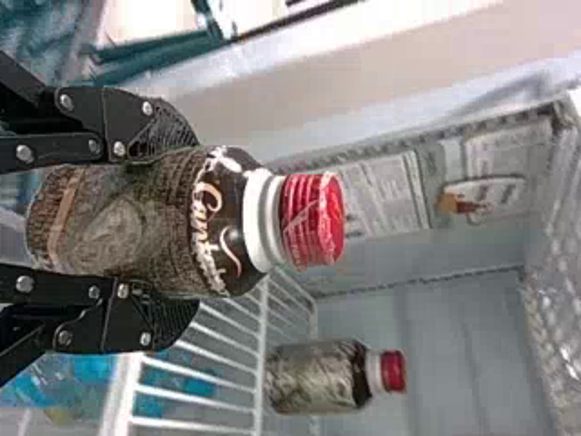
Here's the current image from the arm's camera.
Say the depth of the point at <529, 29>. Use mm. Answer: 214 millimeters
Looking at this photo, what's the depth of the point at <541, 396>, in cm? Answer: 42.3 centimeters
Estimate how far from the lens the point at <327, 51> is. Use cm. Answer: 23.9 centimeters
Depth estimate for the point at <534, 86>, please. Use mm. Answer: 243 millimeters
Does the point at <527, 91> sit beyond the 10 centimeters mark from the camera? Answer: Yep
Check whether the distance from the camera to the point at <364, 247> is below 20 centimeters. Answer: Nope
